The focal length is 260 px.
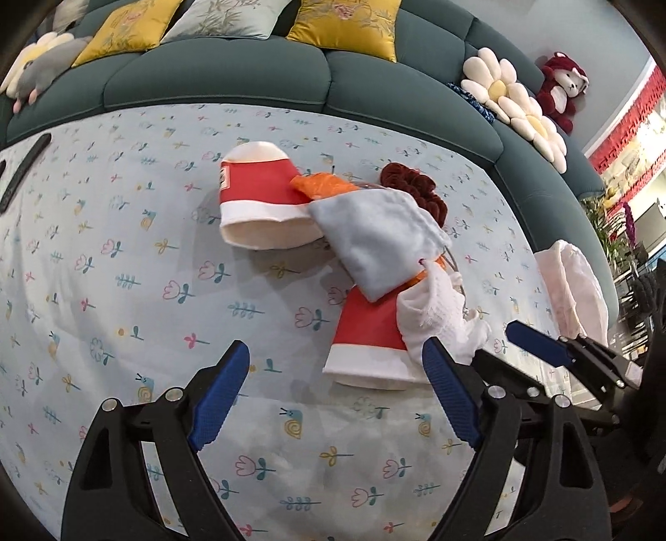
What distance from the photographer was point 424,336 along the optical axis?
0.14m

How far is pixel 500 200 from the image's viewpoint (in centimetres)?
36.3

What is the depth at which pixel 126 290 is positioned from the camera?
0.466ft

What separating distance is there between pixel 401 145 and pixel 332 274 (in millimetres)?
251

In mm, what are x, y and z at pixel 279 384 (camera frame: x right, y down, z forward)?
(-34, 73, 151)

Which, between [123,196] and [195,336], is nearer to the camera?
[195,336]

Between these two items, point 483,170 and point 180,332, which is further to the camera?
point 483,170

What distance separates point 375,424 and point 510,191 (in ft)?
3.01

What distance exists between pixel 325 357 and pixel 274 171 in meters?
0.14

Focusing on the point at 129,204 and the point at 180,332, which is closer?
the point at 180,332

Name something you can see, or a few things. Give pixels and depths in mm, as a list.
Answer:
- floral tablecloth (125, 291): 141 mm
- orange wrapper (321, 185): 184 mm

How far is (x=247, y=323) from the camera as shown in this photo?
0.16m

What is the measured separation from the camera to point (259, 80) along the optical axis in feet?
1.71

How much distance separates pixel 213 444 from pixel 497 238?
1.251ft

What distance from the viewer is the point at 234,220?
14.9 centimetres

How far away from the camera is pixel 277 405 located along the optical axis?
0.14 metres

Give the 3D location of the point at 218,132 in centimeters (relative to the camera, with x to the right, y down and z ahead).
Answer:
(-13.3, -16.0, 24.5)

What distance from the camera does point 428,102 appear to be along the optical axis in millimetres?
657
